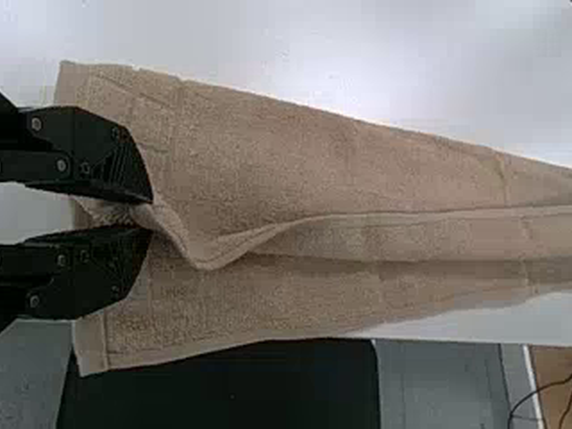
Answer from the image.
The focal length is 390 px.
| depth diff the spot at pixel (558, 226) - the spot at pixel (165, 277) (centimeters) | 17.3 |
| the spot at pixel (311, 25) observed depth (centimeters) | 35.7 |
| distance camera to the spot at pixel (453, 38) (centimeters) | 46.9 |
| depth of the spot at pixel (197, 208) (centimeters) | 24.5 |
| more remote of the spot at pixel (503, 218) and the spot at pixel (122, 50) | spot at pixel (503, 218) |
